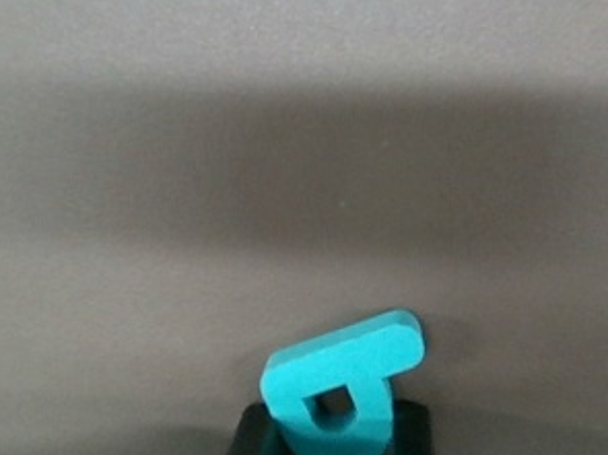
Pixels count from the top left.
What's the depth of the spot at pixel (304, 342) in this frame? I need it in millimetres. Answer: 155 millimeters
Can you tell how far the spot at pixel (396, 103) is from the camera? I need it in millimetres. Answer: 143 millimeters
Range to the spot at pixel (466, 112)? I need it in millimetres. Answer: 142 millimeters
Estimate how far from the lens the spot at pixel (182, 171) is. I need it in millimetres. Answer: 150 millimeters
camera to the spot at pixel (437, 418) distance pls
I need it in millimetres. Answer: 160 millimeters
For this image, is the spot at pixel (262, 326) less than 200 millimeters away from the camera? Write 1 for yes and 0 for no. Answer: 1
Would you say the spot at pixel (462, 283) sits under 300 millimeters away from the camera? Write 1 for yes and 0 for no. Answer: 1
